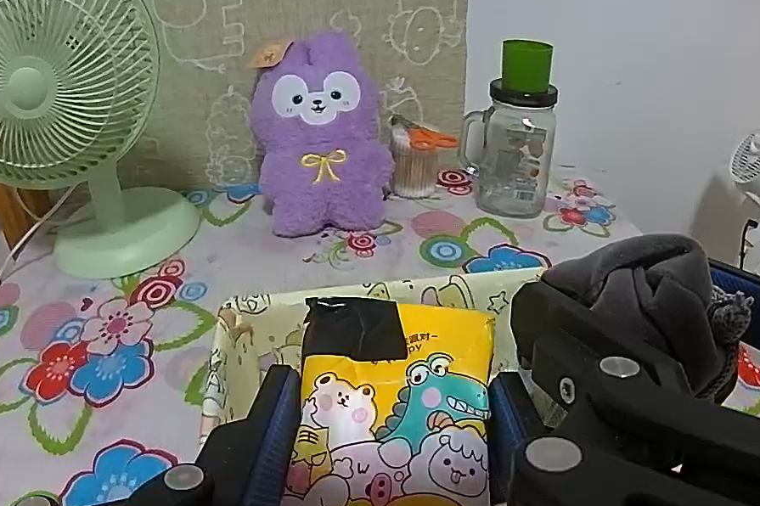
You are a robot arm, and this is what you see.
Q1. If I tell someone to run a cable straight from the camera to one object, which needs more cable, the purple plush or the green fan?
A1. the purple plush

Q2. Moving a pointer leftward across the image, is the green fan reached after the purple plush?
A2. yes

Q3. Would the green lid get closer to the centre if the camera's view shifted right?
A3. yes

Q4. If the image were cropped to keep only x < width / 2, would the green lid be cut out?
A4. yes

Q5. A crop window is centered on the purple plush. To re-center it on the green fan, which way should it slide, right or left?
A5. left

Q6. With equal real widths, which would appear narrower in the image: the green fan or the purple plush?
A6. the purple plush

